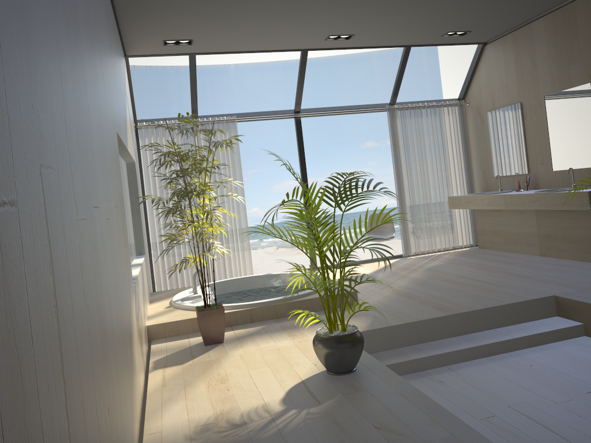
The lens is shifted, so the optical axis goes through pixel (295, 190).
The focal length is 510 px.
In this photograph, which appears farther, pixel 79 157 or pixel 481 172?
pixel 481 172

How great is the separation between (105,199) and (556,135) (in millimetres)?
5236

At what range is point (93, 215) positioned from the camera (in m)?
1.72

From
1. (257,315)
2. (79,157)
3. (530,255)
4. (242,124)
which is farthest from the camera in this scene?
(242,124)

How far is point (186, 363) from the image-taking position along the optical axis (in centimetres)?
343

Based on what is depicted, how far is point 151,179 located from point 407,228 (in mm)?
3438

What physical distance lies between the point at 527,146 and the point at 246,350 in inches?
175

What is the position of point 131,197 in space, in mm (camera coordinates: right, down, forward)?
(-1552, 64, 4847)

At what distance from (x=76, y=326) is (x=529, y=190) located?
5.95m

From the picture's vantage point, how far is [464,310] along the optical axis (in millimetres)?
3981

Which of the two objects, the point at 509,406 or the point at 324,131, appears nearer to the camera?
the point at 509,406

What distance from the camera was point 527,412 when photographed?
2.77 meters

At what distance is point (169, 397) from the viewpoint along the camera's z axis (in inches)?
112

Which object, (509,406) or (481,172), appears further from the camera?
(481,172)

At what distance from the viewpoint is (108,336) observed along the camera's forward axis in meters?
1.76

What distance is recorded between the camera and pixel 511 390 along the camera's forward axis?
10.1ft

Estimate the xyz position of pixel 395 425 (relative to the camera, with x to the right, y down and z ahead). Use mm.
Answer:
(437, 1025, 2231)

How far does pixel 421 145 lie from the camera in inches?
277

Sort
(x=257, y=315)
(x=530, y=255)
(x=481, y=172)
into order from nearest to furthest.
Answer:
(x=257, y=315)
(x=530, y=255)
(x=481, y=172)

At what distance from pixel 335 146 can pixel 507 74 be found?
1094 cm

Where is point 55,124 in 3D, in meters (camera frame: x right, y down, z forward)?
(-0.57, -0.16, 1.22)

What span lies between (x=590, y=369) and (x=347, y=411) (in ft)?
6.00

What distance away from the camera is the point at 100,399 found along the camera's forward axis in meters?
1.44
